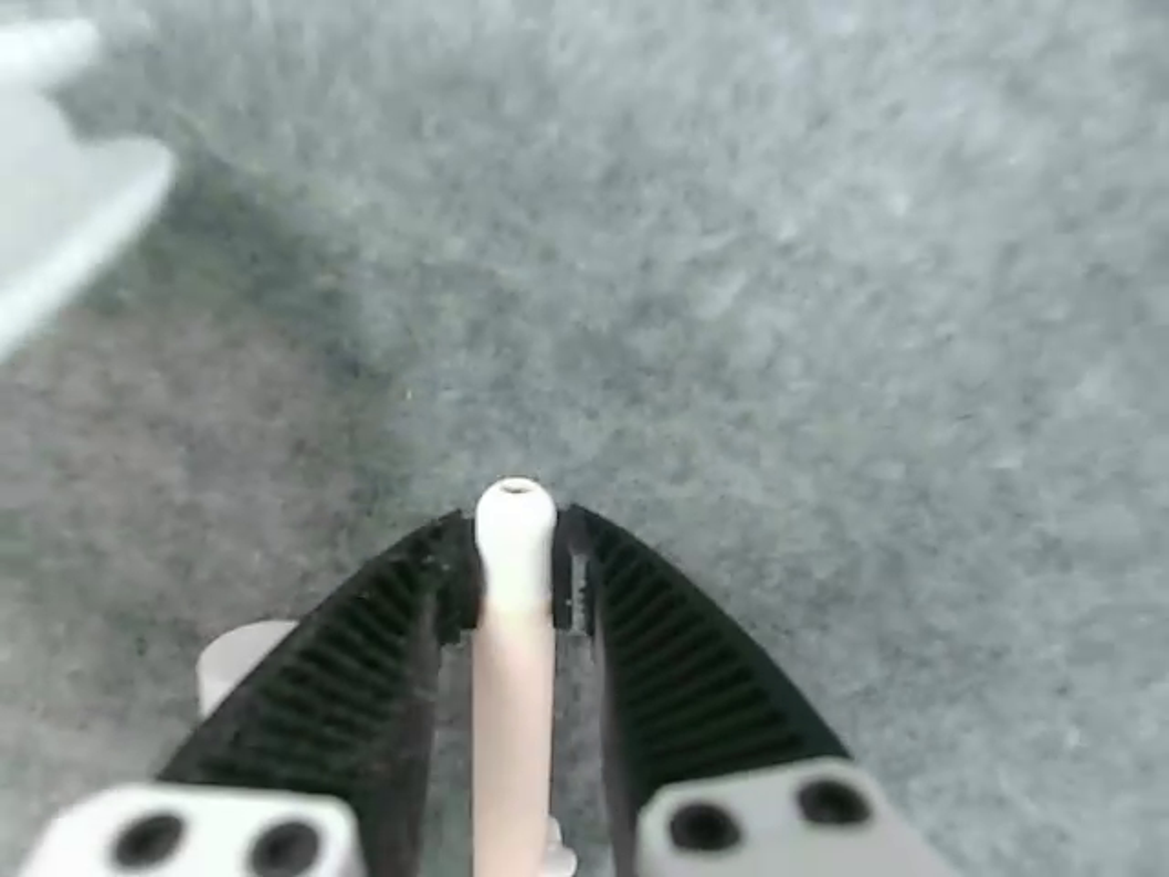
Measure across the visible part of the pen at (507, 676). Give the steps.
True size ≈ 1.2 cm
Opposite edges: (473, 676), (552, 676)
Size in the image = 552 - 473 = 79 px
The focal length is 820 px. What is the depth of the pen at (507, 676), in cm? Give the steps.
Distance from the camera = focal length * true size / size in the image = 820 * 1.2 / 79 = 12.5 cm
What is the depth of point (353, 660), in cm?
9.8
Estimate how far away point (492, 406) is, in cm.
12.4
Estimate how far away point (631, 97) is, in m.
0.111
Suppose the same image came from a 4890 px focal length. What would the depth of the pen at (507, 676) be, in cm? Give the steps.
Distance from the camera = focal length * true size / size in the image = 4890 * 1.2 / 79 = 74.3 cm
